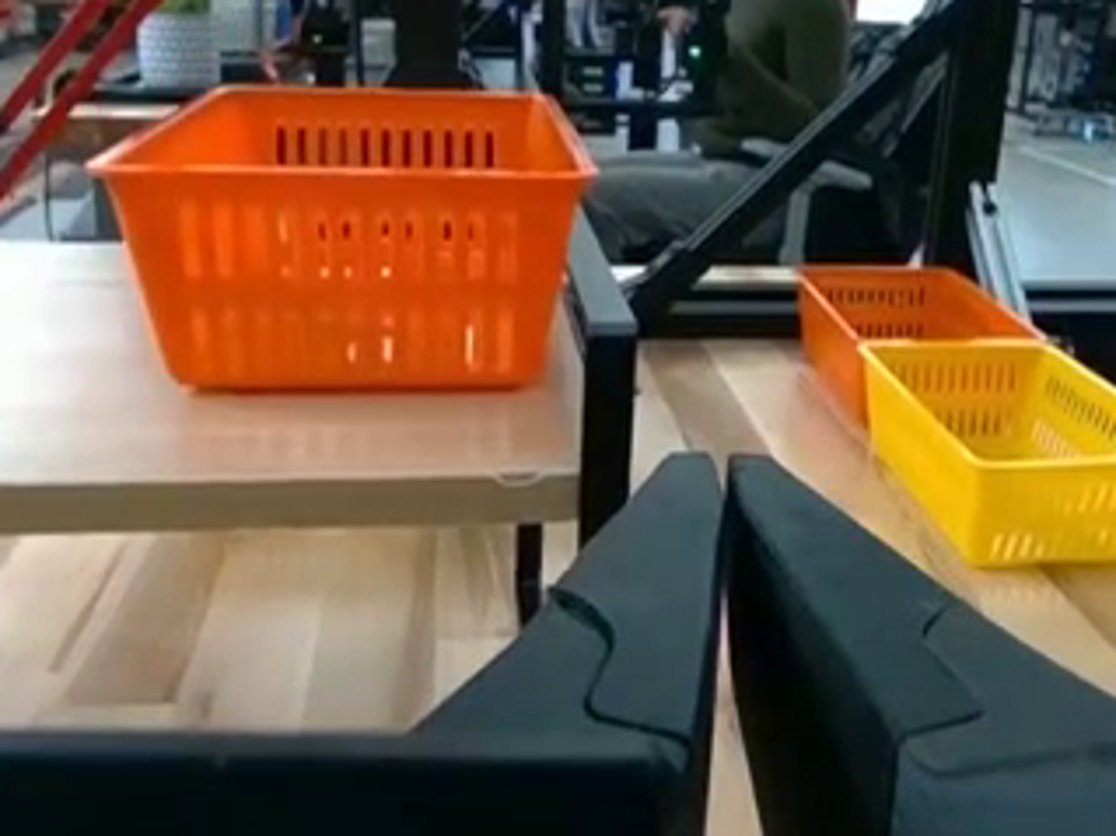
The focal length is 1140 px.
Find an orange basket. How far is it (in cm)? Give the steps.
Location: (341, 215)
Edges: (124, 239), (568, 239)
Size in the image = 568 − 124 = 444 px
Real size ≈ 10.1 cm
Depth = focal length × real size / size in the image = 1140 × 10.1 / 444 = 25.9 cm
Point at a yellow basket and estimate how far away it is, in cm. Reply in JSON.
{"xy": [1051, 428], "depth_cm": 61.6}
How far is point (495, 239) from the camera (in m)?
0.27
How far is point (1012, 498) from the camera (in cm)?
49.0
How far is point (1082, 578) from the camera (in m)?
0.50
